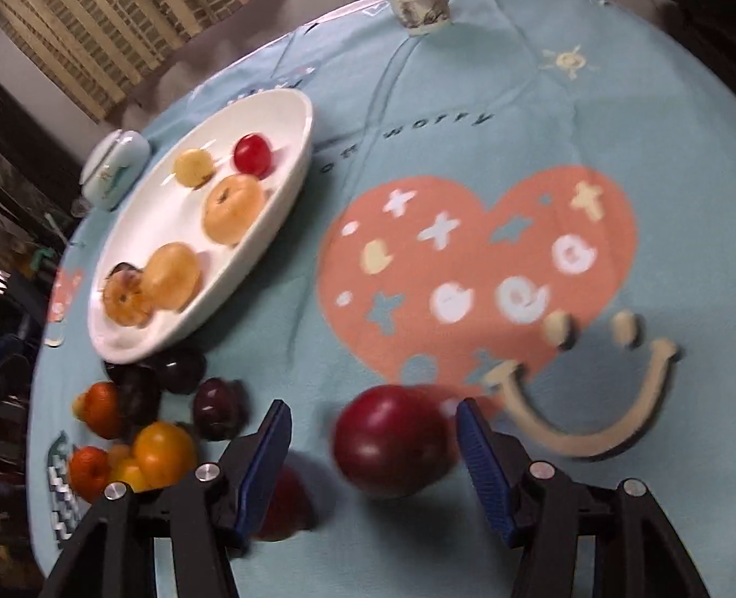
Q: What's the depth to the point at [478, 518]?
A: 9.8 centimeters.
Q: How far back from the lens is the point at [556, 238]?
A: 12.7 centimeters.
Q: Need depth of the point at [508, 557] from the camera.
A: 8.6 centimeters.
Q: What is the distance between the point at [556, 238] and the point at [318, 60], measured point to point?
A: 33.6 centimeters.
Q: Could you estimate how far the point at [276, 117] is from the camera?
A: 23.9 centimeters.
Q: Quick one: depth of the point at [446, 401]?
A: 12.2 centimeters.
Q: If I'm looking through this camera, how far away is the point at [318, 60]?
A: 30.9 centimeters.
